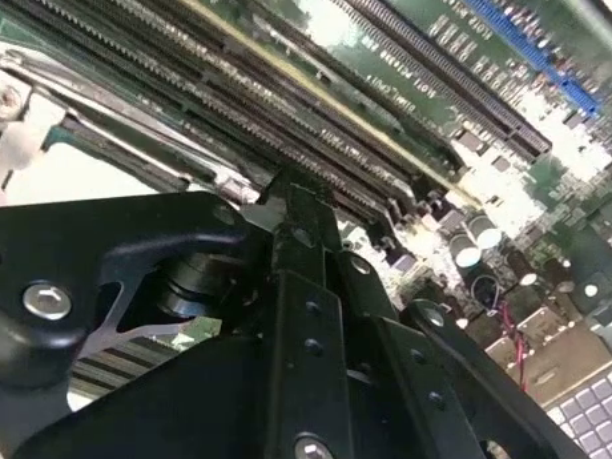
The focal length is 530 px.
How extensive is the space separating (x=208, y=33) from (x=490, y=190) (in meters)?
0.104

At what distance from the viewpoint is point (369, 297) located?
0.391 feet

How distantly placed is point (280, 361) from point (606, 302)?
15.4cm

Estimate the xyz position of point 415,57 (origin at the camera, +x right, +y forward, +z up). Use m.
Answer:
(0.030, 0.146, 0.047)

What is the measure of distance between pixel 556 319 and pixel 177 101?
0.505 ft

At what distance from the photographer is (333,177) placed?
16.7 centimetres

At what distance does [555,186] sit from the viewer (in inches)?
7.19

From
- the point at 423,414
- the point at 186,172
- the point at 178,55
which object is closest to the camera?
the point at 423,414

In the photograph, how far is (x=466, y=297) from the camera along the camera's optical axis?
8.00 inches

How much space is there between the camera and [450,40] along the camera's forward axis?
0.484 feet

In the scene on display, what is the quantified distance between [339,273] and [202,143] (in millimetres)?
59

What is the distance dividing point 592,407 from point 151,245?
162 millimetres

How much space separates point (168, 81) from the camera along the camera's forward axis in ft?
0.463

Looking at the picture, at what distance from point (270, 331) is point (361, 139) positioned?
8.8cm

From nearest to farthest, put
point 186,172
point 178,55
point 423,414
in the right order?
point 423,414
point 178,55
point 186,172

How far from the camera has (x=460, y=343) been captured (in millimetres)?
117

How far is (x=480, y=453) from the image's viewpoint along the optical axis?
80 mm

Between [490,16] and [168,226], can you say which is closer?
[168,226]

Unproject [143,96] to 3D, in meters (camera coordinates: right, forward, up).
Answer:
(-0.045, 0.142, 0.037)

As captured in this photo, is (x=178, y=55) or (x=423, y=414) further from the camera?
(x=178, y=55)

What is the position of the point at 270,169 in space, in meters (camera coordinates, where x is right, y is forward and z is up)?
(-0.011, 0.164, 0.019)

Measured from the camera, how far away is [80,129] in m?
0.143
